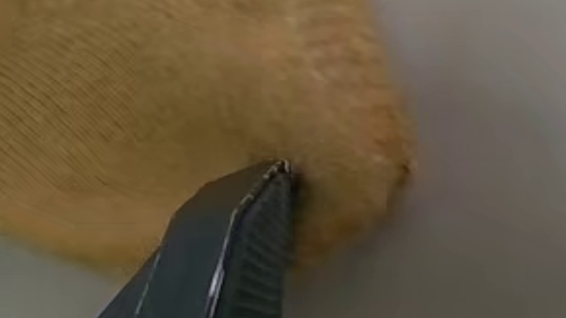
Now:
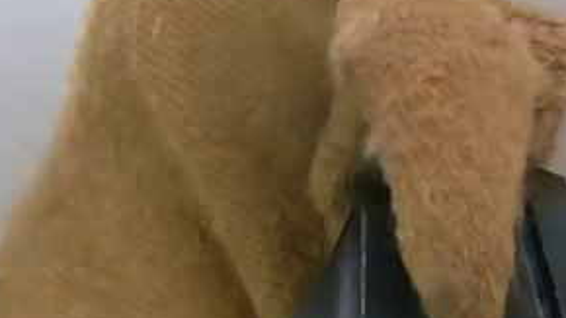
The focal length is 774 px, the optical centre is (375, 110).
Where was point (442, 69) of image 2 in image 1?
moved
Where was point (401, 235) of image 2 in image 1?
moved
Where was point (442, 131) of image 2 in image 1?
moved
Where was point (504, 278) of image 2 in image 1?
moved
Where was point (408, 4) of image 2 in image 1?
moved
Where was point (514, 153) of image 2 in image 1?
moved
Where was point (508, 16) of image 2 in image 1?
moved
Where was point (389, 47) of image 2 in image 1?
moved
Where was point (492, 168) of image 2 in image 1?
moved
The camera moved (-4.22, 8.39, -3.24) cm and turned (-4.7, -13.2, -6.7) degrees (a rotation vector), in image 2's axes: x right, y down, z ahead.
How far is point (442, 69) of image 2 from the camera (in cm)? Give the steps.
In image 1: it moved, so can't triangulate
Depth by eye ~ 7.1 cm
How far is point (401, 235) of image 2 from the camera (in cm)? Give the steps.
In image 1: it moved, so can't triangulate
Depth by eye ~ 6.5 cm
